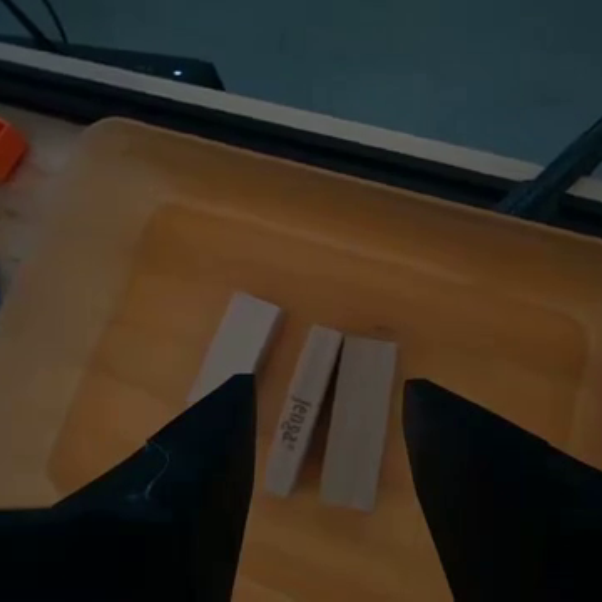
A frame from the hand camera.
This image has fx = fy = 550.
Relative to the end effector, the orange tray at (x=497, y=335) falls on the right.
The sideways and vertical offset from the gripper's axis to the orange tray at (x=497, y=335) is 3.5 inches to the right and 1.9 inches down.
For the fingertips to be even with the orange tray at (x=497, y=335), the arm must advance 5.6 inches.
